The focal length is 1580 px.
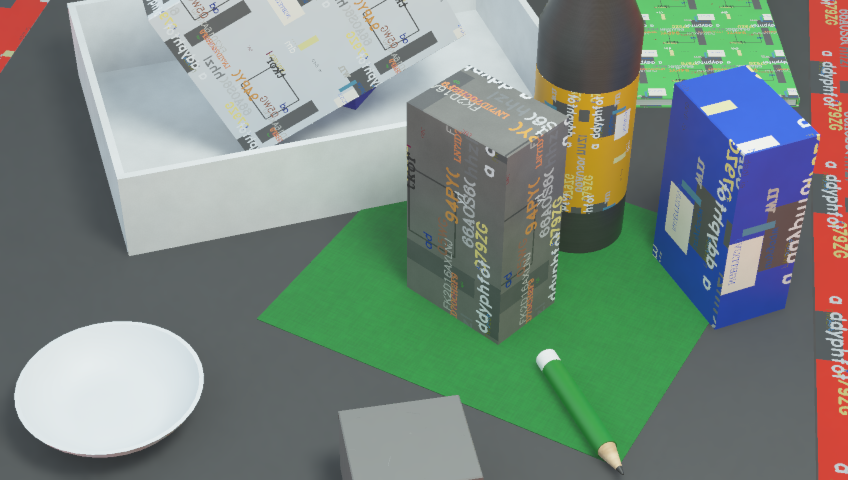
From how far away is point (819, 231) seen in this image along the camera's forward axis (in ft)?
7.374

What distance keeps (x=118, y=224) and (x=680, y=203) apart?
0.440 m

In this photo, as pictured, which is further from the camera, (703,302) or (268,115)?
(268,115)

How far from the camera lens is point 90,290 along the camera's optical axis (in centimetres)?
119.3

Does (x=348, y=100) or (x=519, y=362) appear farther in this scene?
(x=348, y=100)

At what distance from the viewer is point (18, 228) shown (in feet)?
4.097

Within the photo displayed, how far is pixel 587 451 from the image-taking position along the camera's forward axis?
1070 millimetres

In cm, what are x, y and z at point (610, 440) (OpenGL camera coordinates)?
(12.5, -13.4, -105.8)

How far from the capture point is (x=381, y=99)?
138.2 centimetres

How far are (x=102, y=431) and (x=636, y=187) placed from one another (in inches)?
18.93

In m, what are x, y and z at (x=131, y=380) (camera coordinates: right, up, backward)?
(-0.206, -0.099, -1.115)

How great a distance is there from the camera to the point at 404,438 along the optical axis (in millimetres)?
1003

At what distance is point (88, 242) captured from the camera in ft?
4.056

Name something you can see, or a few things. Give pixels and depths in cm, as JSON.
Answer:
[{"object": "bowl", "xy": [109, 388], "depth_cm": 110.9}]

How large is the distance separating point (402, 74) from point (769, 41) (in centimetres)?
33.8

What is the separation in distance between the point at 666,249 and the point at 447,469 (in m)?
0.308

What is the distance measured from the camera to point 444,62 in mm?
1427

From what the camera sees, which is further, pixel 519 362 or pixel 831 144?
pixel 831 144
